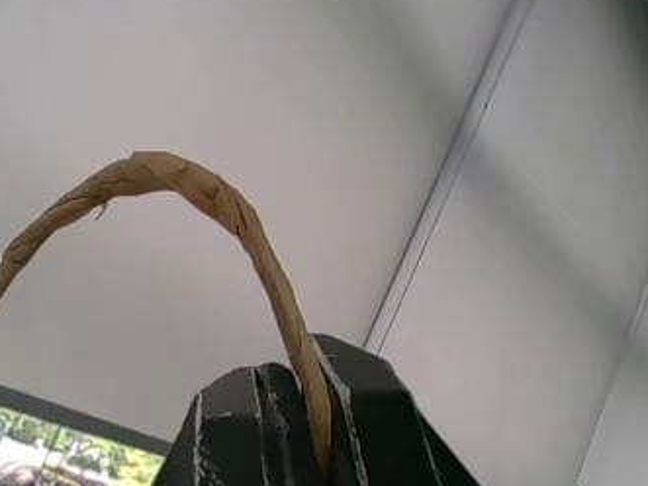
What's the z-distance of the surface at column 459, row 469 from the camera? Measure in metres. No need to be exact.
0.07 meters
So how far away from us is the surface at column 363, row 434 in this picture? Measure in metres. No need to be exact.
0.07 meters
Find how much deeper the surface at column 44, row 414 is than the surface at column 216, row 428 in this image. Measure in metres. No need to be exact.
0.95 meters
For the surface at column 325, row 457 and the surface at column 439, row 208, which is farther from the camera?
The surface at column 439, row 208
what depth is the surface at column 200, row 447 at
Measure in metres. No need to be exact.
0.07 meters
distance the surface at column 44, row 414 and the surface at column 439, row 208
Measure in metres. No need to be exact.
0.98 meters
